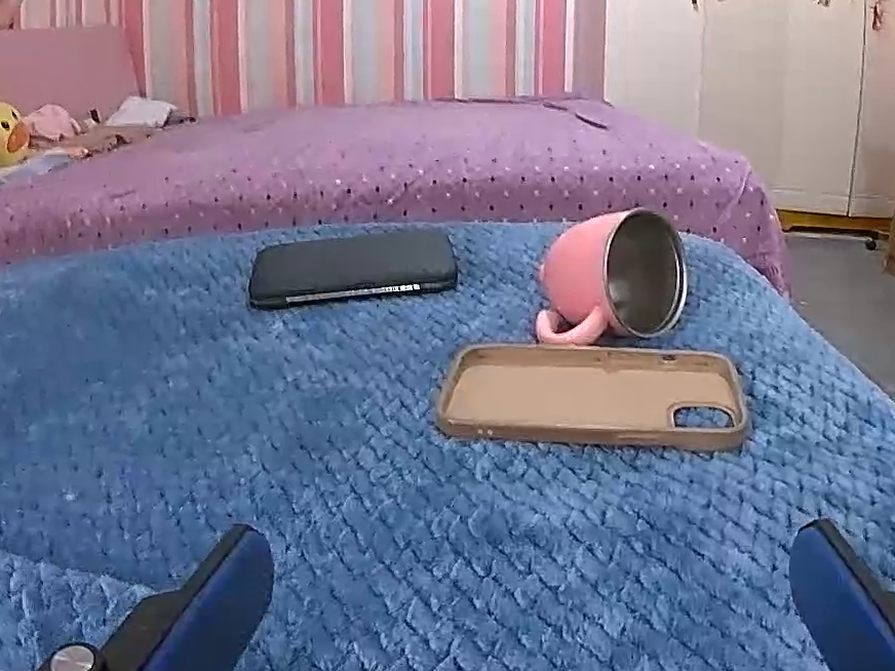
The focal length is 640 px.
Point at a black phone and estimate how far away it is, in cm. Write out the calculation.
Position in the image: (354, 268)
Edge pixels: (249, 277), (455, 258)
Size in pixels = √((455 - 249)² + (277 - 258)²) = 207 px
Physical size ≈ 15.4 cm
Distance from the camera = focal length · physical size / size in pixels = 640 · 15.4 / 207 = 47.6 cm
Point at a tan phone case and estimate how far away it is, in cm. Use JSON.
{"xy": [590, 396], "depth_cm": 31.9}
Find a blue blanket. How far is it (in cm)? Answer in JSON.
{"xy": [426, 625], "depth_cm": 19.2}
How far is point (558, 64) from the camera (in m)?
2.811
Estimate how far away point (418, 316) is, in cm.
40.9
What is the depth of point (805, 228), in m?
2.616
